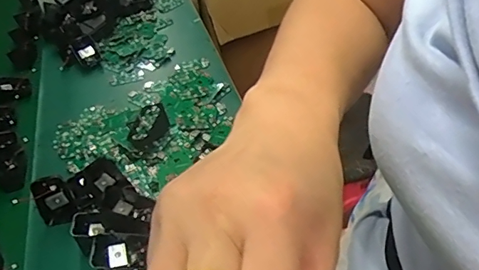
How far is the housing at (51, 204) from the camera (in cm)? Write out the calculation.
Opposite edges: (42, 177), (64, 223)
True size: about 6.8 cm
Size in the image = sqrt((64 - 42)^2 + (223 - 177)^2) = 51 px
Focal length: about 460 px
Distance from the camera = focal length * true size / size in the image = 460 * 6.8 / 51 = 61.3 cm
